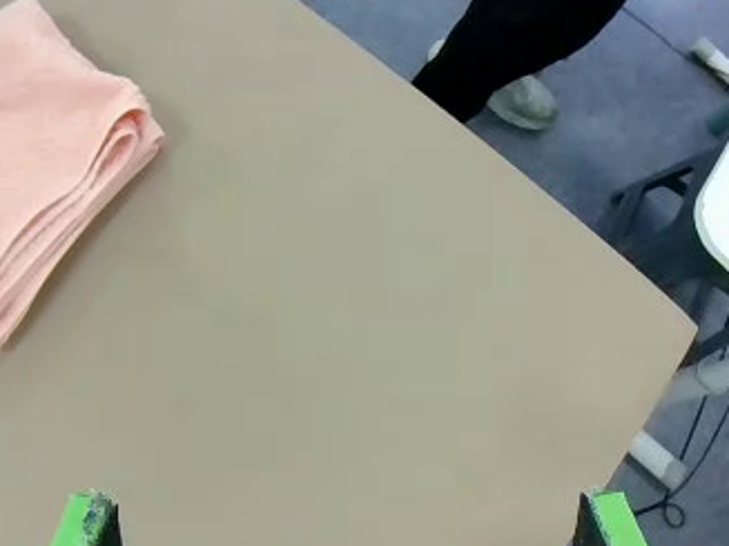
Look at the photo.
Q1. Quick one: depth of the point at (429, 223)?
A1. 73.4 centimeters

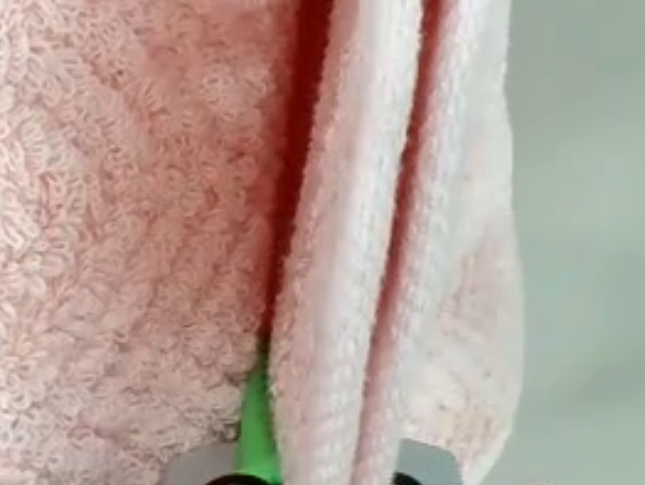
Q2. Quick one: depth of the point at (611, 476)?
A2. 54.9 centimeters

